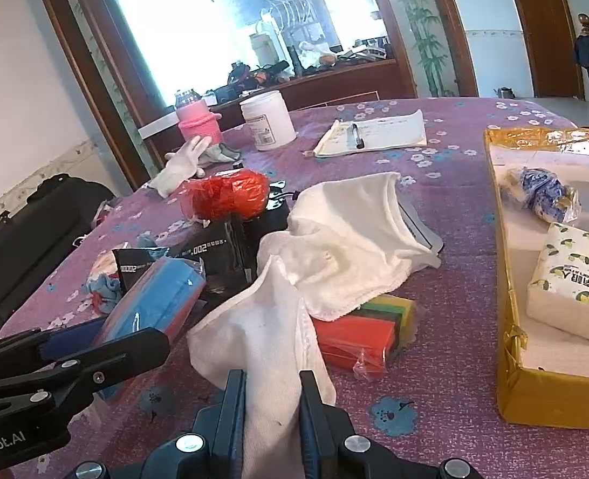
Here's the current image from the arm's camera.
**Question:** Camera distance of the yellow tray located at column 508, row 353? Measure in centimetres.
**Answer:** ~10.4 centimetres

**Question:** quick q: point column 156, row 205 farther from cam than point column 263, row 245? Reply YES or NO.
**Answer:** YES

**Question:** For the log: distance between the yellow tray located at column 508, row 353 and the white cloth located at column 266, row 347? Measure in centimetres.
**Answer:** ~9.5 centimetres

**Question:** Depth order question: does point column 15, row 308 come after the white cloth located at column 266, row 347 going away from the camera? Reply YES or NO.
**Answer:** YES

